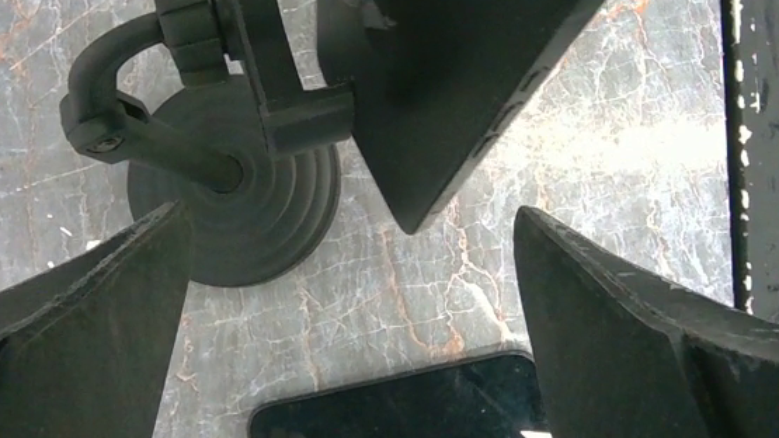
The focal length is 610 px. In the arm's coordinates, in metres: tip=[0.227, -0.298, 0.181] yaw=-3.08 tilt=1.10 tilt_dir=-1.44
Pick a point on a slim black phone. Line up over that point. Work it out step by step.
Slim black phone: at (440, 424)
Spot straight below the gripper: (397, 254)
Offset right in the image ≈ 0.020 m
Offset up in the image ≈ -0.081 m
Image right, in the arm's axes = (cos(yaw), sin(yaw)) = (cos(-3.08), sin(-3.08)) = (-0.998, -0.062)
Image up, in the arm's axes = (-sin(yaw), cos(yaw)) = (0.062, -0.998)
Move = offset right * image right + offset up * image up = 0.020 * (-0.998, -0.062) + (-0.081) * (0.062, -0.998) = (-0.025, 0.080) m
Target = tip + move = (0.227, -0.298) + (-0.025, 0.080) = (0.202, -0.218) m
Distance to move = sqrt((-0.025)^2 + 0.080^2) = 0.084 m
Lined up to begin with (within 0.02 m)? 0.084 >= 0.02, so no
